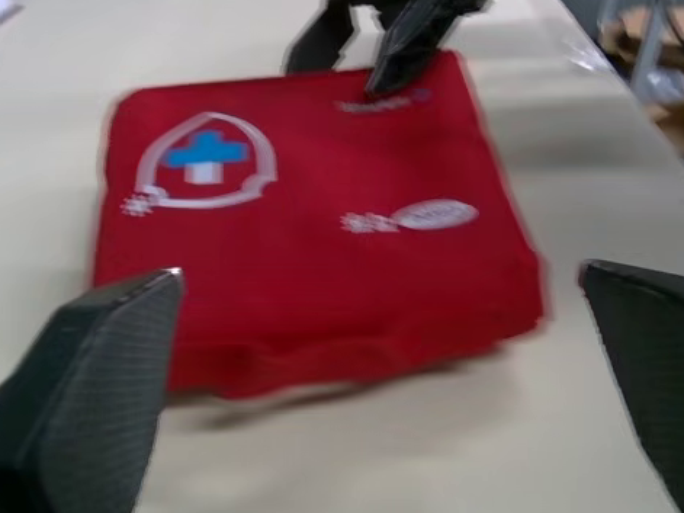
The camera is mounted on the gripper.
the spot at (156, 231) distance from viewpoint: 22.4 centimeters
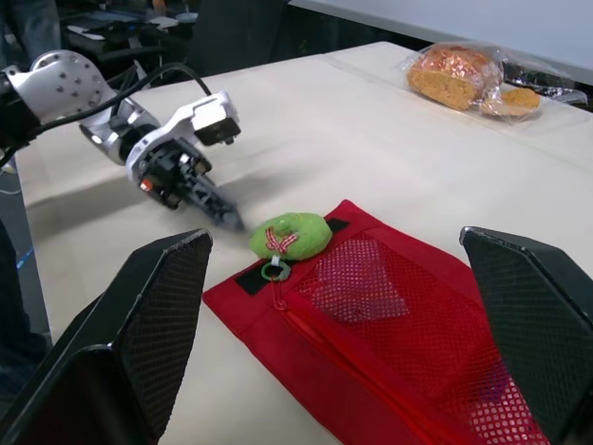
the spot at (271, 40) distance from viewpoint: 92.6 centimeters
